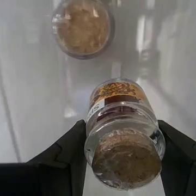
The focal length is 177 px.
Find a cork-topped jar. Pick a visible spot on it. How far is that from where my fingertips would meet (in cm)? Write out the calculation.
Where the fingertips would meet: at (120, 130), depth ≈ 11.0 cm
Cork-topped jar: at (122, 139), depth ≈ 7.5 cm
Forward = object depth - fingertip depth = 7.5 - 11.0 = -3.5 cm
Right of the fingertips ≈ -0.2 cm
Down from the fingertips ≈ -0.2 cm
Distance = √(forward² + right² + down²) = √((-3.5)² + (-0.2)² + (-0.2)²) = 3.5 cm
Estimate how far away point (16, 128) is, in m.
0.197
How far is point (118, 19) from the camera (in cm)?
15.7
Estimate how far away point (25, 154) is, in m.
0.209
